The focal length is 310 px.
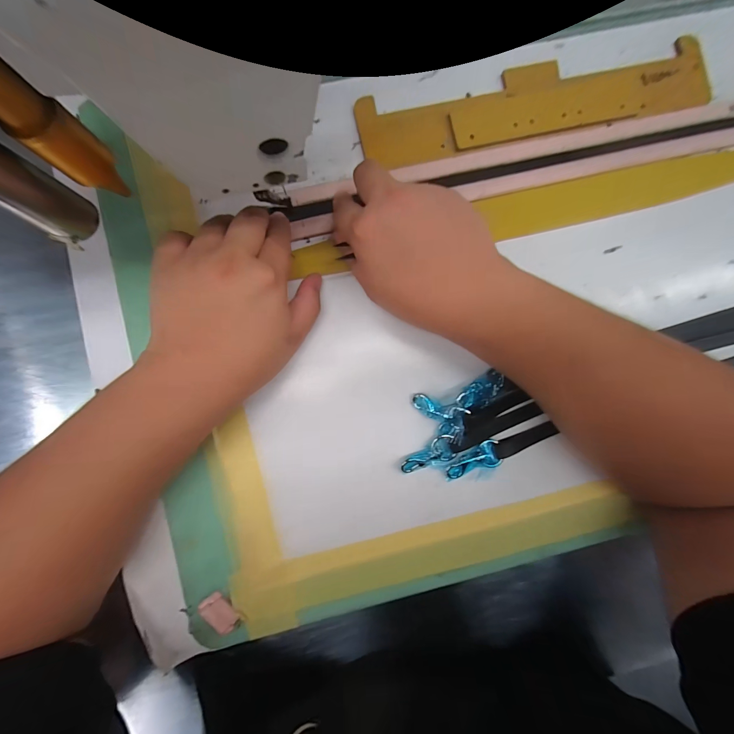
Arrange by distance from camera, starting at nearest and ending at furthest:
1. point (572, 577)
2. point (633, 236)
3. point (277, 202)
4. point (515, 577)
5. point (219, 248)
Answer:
point (219, 248)
point (277, 202)
point (633, 236)
point (572, 577)
point (515, 577)

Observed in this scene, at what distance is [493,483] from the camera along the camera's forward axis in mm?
278

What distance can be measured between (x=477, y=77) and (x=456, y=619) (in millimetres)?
617

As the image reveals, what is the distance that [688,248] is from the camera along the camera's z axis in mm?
281

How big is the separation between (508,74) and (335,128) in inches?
6.38

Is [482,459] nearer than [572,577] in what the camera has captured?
Yes

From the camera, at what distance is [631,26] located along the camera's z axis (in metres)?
0.286

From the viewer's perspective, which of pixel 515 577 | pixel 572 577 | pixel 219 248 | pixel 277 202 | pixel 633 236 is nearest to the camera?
pixel 219 248

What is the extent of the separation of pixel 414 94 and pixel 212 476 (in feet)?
1.224

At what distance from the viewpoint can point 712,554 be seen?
0.216 m

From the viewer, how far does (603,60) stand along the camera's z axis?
0.286m

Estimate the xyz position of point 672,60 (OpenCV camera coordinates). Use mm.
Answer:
(279, -281, 284)

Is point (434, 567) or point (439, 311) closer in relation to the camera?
point (439, 311)

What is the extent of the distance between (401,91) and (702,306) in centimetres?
33.3

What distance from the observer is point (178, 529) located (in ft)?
0.827

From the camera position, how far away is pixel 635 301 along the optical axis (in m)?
0.278

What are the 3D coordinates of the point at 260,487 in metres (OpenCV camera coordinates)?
(-0.090, 0.101, 0.261)

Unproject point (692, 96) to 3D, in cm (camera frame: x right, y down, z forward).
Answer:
(29.9, -24.8, 28.5)

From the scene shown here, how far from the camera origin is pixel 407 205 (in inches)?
7.54

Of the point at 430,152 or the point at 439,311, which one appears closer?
the point at 439,311

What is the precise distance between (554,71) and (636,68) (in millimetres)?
81

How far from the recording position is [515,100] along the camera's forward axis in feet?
0.899

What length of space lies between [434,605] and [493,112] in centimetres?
58.5
